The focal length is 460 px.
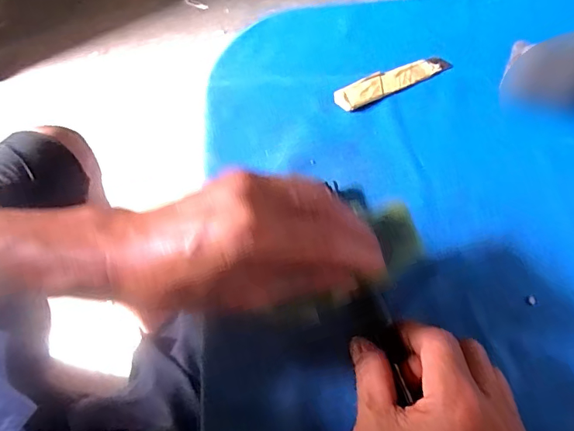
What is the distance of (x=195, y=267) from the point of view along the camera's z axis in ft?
0.77

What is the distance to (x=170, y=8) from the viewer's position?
139.7 cm

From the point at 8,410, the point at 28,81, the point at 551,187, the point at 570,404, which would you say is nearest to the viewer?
the point at 570,404

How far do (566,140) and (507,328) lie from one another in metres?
0.16

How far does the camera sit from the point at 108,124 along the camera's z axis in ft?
4.68

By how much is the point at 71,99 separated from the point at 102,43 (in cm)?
18.7

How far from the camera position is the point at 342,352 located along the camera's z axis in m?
0.30

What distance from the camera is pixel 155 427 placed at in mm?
421

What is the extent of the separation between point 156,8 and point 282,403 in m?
1.36

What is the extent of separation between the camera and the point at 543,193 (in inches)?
13.43

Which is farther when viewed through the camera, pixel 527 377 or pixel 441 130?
pixel 441 130

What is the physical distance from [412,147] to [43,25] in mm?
1353

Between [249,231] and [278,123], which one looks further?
[278,123]

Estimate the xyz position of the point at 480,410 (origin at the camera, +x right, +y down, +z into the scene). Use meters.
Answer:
(0.097, 0.097, 0.224)

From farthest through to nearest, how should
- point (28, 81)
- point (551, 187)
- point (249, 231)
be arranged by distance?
1. point (28, 81)
2. point (551, 187)
3. point (249, 231)

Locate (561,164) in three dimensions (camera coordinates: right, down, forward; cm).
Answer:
(21.7, -4.1, 35.0)

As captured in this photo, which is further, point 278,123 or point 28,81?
point 28,81

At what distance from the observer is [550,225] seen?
32.8 cm

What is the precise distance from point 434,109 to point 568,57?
119mm

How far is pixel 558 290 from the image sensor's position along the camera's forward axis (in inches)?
12.15

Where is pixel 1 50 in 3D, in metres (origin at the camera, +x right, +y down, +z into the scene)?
(-0.778, -0.451, 1.346)

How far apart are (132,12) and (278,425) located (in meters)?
1.37

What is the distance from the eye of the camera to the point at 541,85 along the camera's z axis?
1.227 feet
